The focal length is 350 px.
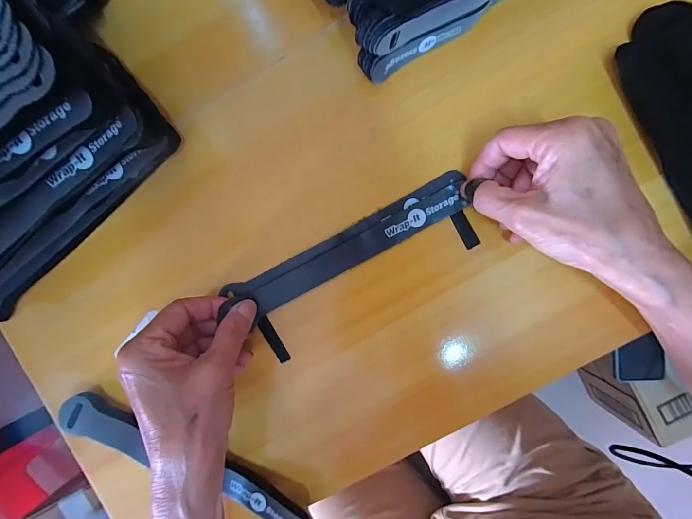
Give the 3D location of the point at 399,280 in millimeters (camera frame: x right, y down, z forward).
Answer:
(39, 15, 259)

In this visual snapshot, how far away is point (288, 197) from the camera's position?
0.260 m

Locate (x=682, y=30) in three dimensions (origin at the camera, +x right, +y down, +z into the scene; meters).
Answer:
(0.215, -0.146, 0.225)

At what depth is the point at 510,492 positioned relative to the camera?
0.364m

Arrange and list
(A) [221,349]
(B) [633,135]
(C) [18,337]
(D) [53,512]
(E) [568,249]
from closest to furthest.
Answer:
(E) [568,249], (A) [221,349], (B) [633,135], (C) [18,337], (D) [53,512]

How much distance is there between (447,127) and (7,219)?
0.281m

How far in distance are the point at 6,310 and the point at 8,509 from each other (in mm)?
818

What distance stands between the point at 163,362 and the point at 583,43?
344mm

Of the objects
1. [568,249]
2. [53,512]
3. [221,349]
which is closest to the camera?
[568,249]

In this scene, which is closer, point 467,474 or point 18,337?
point 18,337

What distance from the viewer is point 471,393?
0.259m

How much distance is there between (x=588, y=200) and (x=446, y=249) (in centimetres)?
9.3

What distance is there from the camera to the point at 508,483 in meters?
0.362

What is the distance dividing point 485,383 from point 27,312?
36.5cm

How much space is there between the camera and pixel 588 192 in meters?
0.182

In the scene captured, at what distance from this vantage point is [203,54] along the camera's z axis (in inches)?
10.23

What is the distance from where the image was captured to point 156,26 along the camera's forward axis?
0.865 feet

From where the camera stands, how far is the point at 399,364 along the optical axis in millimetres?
265

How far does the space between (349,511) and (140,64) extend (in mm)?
495

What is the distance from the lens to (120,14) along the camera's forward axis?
10.45 inches

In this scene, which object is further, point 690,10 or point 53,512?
point 53,512

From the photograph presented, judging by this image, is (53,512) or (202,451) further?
(53,512)

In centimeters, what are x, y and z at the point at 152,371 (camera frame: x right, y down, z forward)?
(-11.1, 6.4, 20.3)
